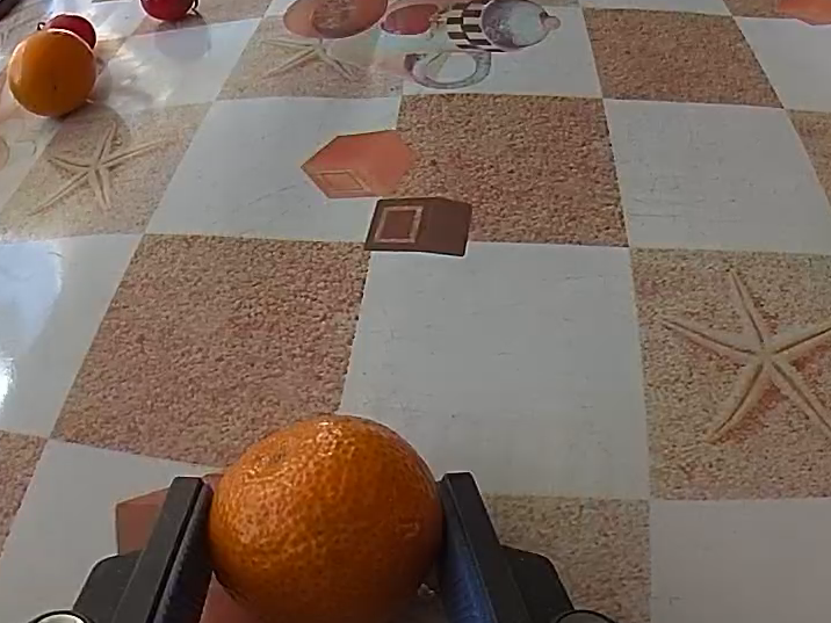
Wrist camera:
[INFO] the orange located at [324, 531] camera depth: 9.7 centimetres
[INFO] the orange located at [324, 531] width (real): 3.3 centimetres
